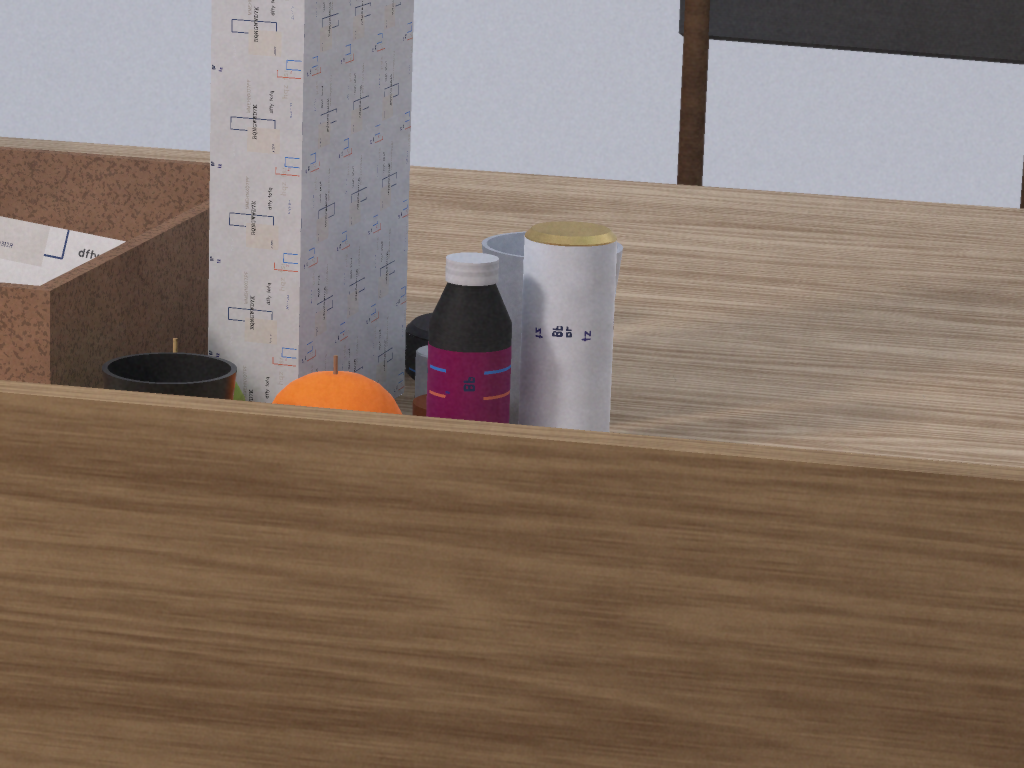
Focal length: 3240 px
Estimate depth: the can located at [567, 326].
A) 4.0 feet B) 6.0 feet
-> B) 6.0 feet
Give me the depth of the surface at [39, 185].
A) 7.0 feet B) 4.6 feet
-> A) 7.0 feet
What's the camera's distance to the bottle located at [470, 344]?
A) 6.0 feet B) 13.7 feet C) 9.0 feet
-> A) 6.0 feet
